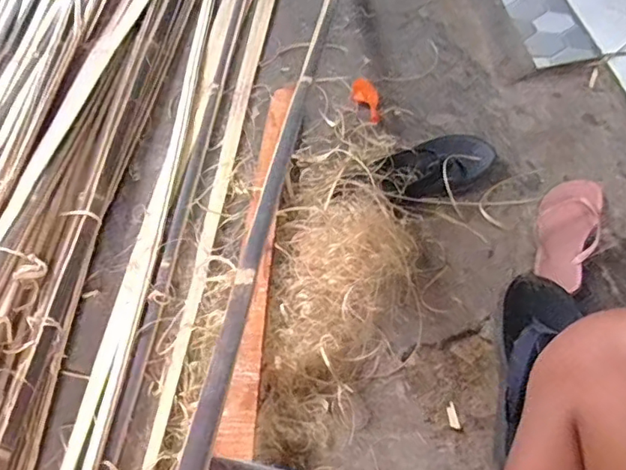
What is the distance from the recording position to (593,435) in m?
0.377

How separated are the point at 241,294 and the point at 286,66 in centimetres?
80.4

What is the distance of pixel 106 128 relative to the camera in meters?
1.016

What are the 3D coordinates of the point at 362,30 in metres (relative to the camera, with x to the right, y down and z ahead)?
(0.113, -0.468, 1.282)

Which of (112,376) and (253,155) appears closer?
(112,376)

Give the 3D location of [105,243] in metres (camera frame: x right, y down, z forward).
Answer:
(-0.347, 0.014, 0.938)

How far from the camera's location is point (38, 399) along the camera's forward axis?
2.395 ft

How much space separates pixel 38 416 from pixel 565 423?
63.3cm

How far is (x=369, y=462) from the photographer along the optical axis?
69.8 cm

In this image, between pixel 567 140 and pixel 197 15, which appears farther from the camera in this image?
pixel 197 15

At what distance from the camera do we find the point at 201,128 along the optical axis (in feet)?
3.559

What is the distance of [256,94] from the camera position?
3.737ft

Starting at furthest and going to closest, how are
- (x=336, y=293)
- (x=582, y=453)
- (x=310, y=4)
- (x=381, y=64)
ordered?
1. (x=310, y=4)
2. (x=381, y=64)
3. (x=336, y=293)
4. (x=582, y=453)

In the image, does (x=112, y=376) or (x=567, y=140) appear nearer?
(x=112, y=376)

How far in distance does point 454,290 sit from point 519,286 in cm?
9.2

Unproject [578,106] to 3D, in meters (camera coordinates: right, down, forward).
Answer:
(0.504, -0.244, 1.059)

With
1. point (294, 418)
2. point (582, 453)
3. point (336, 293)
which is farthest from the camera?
point (336, 293)

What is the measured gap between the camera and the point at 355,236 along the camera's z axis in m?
0.844

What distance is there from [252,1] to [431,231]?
0.801 metres

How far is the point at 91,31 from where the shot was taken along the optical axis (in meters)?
1.173

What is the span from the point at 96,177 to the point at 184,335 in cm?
33.1

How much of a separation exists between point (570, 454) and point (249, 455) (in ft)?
1.221

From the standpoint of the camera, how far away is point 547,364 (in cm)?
43.7
